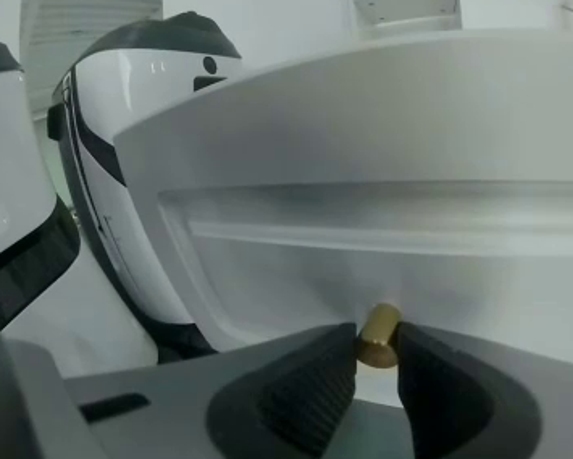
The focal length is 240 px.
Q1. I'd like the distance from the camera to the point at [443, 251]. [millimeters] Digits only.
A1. 85

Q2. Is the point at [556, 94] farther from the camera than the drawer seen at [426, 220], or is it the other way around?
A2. drawer seen at [426, 220]

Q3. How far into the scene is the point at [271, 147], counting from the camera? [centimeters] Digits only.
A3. 10.3

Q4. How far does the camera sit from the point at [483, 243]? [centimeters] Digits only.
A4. 7.5

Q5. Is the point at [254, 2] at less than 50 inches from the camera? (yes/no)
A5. yes

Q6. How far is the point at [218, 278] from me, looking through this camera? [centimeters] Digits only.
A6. 15.8

